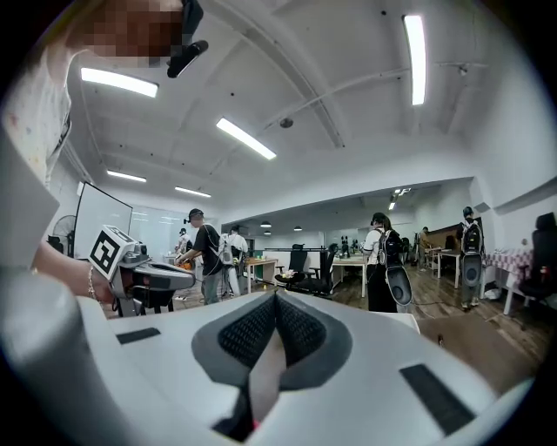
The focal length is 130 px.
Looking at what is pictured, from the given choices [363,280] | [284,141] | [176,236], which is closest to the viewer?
[363,280]

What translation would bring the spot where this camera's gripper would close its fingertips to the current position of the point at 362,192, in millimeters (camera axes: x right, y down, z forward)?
(1710, -749, 2223)

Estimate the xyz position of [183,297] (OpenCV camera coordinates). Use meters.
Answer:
(-1.929, 1.446, 2.160)

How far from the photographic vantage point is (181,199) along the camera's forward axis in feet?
14.435

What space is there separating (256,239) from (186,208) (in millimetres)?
3180

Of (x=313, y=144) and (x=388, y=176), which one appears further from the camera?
(x=313, y=144)

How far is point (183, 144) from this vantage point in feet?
8.767

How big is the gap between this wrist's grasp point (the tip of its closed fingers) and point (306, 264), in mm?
2929

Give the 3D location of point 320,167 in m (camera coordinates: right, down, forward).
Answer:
(1.046, -1.433, 2.950)

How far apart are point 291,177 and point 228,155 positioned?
1.891 meters

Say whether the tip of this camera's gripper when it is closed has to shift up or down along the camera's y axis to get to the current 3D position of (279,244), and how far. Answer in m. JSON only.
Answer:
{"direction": "down", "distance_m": 0.701}

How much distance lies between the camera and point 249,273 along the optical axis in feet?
9.100

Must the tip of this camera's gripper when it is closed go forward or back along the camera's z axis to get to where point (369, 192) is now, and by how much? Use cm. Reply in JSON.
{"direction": "forward", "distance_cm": 215.5}

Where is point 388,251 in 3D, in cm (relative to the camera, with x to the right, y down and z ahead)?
(121.0, 26.8, 117.3)

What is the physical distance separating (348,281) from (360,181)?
9.080 ft

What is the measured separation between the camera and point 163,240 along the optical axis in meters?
3.663

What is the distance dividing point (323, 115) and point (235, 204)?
4151mm

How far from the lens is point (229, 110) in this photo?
78.09 inches

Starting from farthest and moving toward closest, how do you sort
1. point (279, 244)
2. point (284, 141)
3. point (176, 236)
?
point (279, 244)
point (176, 236)
point (284, 141)

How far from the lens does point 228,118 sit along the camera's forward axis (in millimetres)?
2164

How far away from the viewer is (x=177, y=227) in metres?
4.183

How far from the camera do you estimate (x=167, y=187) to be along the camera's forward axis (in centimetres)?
394.2

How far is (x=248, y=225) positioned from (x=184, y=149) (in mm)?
3782

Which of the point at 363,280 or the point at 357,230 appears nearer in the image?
the point at 363,280

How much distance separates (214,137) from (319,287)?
12.879 ft

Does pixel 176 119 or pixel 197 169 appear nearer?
pixel 176 119

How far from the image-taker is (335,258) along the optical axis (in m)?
3.060
